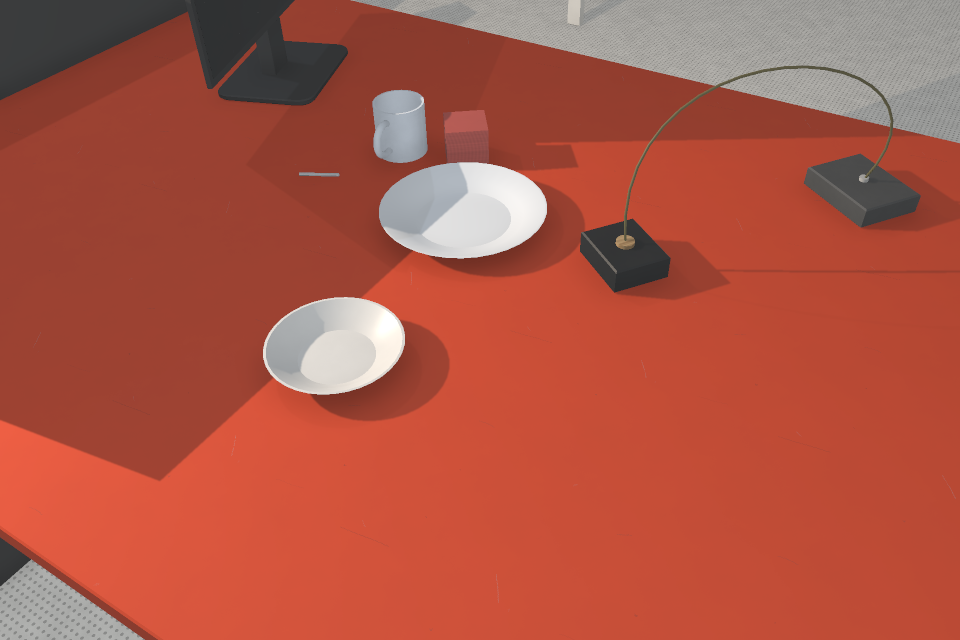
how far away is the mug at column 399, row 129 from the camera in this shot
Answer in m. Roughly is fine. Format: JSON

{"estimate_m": 1.2}

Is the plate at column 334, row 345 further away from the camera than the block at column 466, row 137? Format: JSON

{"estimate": false}

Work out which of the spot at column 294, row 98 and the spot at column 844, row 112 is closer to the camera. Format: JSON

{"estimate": "spot at column 294, row 98"}

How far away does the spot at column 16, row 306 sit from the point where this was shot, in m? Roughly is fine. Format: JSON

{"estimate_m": 1.0}

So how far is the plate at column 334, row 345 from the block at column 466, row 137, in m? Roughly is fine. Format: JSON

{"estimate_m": 0.4}

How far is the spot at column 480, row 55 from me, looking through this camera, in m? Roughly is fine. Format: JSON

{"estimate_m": 1.5}

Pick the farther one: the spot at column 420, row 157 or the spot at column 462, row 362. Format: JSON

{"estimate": "spot at column 420, row 157"}

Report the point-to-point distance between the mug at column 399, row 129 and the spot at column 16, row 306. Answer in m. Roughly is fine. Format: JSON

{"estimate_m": 0.5}

